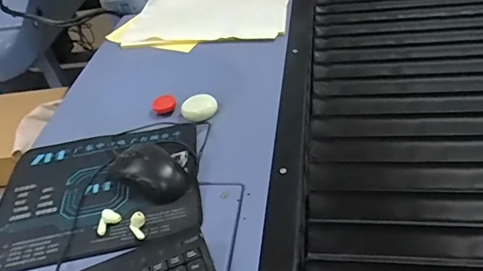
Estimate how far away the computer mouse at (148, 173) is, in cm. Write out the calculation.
Endpoints: (118, 154), (185, 192)
Actual size ≈ 9.5 cm
Size in the image = √((185 − 118)² + (192 − 154)²) = 77 px
Focal length ≈ 430 px
Depth = focal length × actual size ÷ size in the image = 430 × 9.5 ÷ 77 = 53.1 cm
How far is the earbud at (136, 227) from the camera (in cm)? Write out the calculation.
Endpoints: (138, 211), (138, 239)
Actual size ≈ 3.2 cm
Size in the image = 239 − 211 = 28 px
Depth = focal length × actual size ÷ size in the image = 430 × 3.2 ÷ 28 = 49.1 cm
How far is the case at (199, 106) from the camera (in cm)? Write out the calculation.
Endpoints: (180, 108), (217, 107)
Actual size ≈ 5.7 cm
Size in the image = √((217 − 180)² + (108 − 107)²) = 37 px
Depth = focal length × actual size ÷ size in the image = 430 × 5.7 ÷ 37 = 66.2 cm
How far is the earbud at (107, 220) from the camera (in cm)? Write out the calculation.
Endpoints: (96, 233), (119, 214)
Actual size ≈ 3.4 cm
Size in the image = √((119 − 96)² + (233 − 214)²) = 30 px
Depth = focal length × actual size ÷ size in the image = 430 × 3.4 ÷ 30 = 48.7 cm
